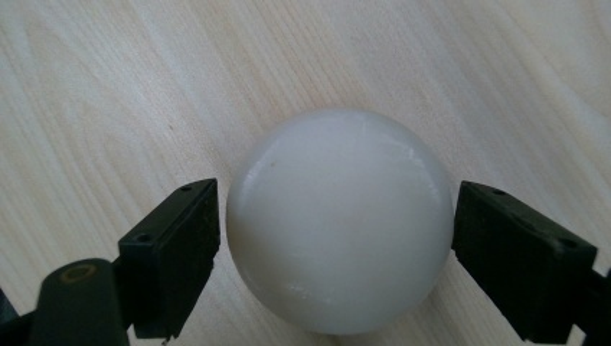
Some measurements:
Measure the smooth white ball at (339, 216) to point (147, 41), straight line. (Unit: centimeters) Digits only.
9.7
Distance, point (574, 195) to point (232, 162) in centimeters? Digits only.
12.9
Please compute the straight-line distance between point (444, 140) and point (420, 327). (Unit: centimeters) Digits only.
7.3
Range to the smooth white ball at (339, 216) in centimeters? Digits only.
8.4
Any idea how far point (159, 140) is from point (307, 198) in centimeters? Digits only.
6.9
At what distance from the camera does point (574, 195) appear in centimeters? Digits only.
11.7
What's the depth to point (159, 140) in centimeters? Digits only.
11.9
